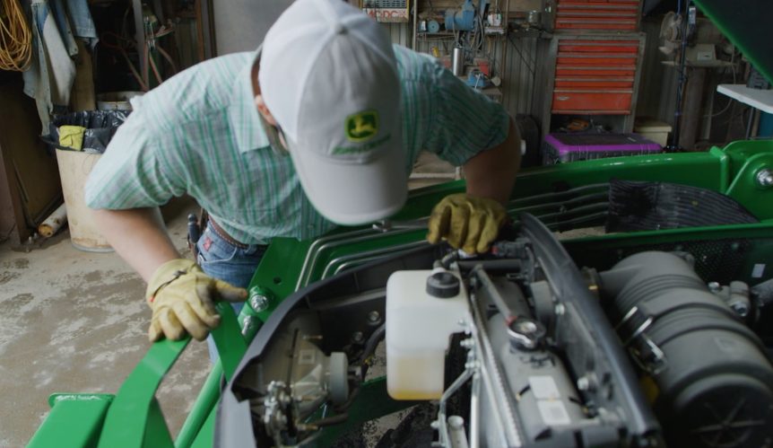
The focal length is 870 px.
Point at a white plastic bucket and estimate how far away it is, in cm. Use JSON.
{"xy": [77, 201], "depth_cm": 335.9}
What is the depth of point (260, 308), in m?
1.808
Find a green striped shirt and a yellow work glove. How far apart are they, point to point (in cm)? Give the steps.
Green striped shirt: at (243, 161), depth: about 175.3 cm
Yellow work glove: at (186, 300), depth: about 164.8 cm
Difference in the image plane: about 28.6 cm
Depth difference = 175.3 - 164.8 = 10.5 cm
Distance = sqrt(difference in the image plane^2 + depth difference^2) = sqrt(28.6^2 + 10.5^2) = 30.5 cm
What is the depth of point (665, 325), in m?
1.462
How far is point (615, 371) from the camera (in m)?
1.356
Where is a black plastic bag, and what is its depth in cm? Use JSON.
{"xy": [92, 126], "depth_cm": 340.9}
